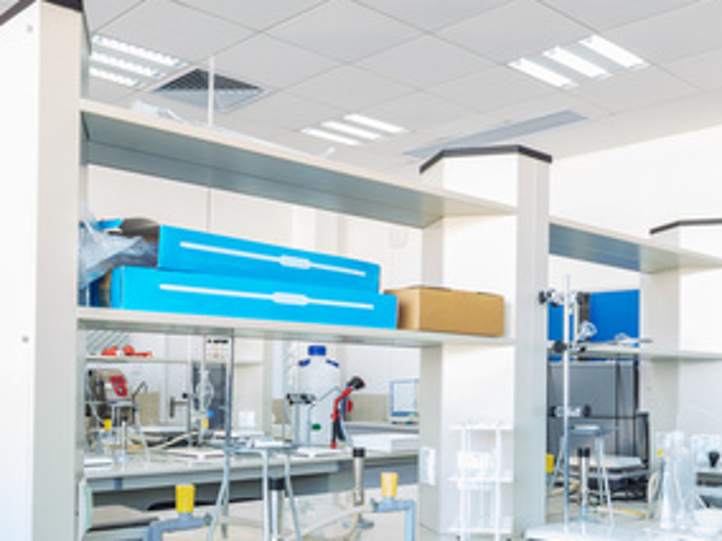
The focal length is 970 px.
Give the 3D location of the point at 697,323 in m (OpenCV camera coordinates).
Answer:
(1.21, 0.18, 3.49)

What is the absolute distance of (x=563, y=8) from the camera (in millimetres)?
4393

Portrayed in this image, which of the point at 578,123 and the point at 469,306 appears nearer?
the point at 469,306

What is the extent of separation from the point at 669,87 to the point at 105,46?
10.6ft

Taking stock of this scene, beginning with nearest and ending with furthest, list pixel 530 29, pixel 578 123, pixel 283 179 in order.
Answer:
pixel 283 179
pixel 530 29
pixel 578 123

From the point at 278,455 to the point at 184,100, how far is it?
9.23 ft

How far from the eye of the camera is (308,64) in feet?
17.5

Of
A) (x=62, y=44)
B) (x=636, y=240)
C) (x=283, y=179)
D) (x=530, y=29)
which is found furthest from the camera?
(x=530, y=29)

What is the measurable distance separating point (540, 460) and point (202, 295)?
1.23 m

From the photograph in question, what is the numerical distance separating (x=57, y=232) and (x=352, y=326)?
73 cm

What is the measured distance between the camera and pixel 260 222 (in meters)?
8.50

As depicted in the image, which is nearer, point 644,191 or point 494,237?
point 494,237

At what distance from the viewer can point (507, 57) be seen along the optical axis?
16.7 feet

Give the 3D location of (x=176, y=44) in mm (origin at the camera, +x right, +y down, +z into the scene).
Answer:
(-978, -1207, 5049)

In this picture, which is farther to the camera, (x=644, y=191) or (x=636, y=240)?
(x=644, y=191)

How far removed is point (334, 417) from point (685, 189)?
2.97 meters

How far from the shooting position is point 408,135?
6889 mm

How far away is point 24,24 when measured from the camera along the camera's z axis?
1.55 metres

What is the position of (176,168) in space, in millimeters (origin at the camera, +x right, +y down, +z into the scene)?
(-381, -214, 1994)

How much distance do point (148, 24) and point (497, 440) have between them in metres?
3.23

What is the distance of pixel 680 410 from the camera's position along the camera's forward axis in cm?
358

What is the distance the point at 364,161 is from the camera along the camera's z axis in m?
7.60

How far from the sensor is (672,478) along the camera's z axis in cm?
277
